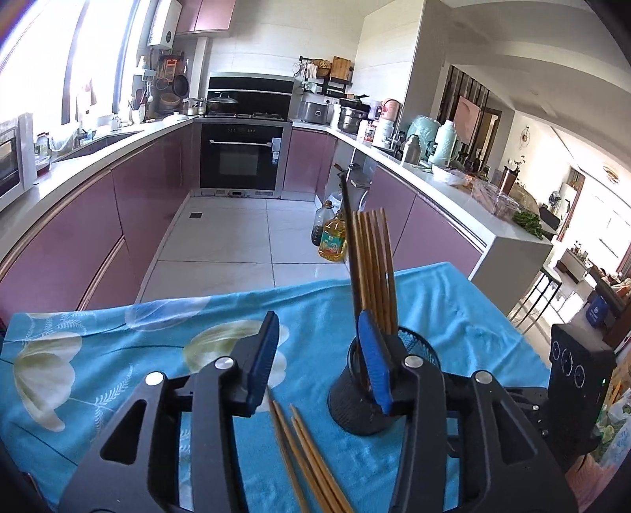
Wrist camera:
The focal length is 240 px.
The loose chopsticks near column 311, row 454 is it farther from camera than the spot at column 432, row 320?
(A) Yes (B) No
B
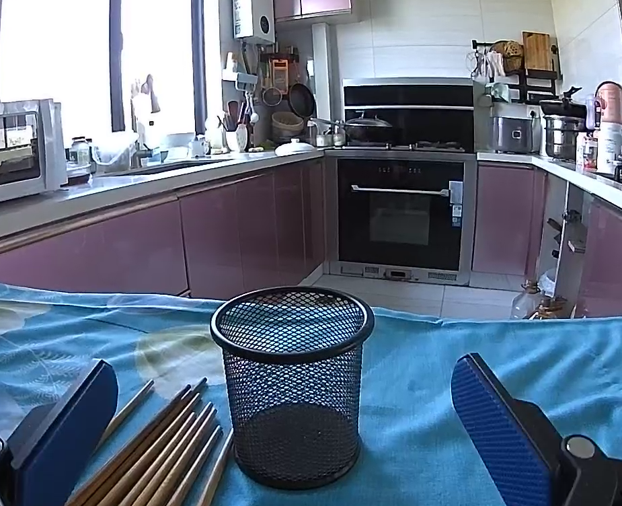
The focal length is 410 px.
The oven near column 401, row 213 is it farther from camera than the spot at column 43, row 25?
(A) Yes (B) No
A
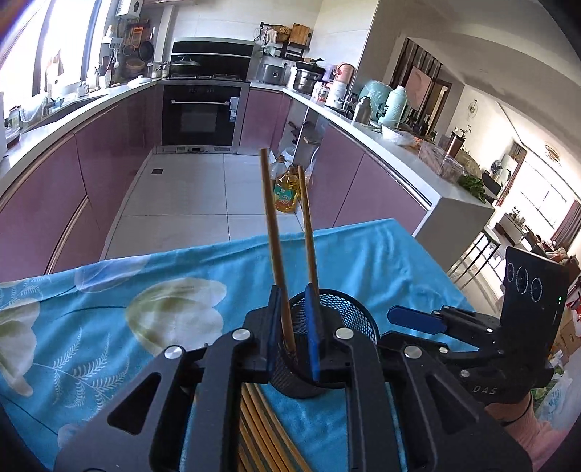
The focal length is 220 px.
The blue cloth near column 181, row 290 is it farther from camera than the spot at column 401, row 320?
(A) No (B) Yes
B
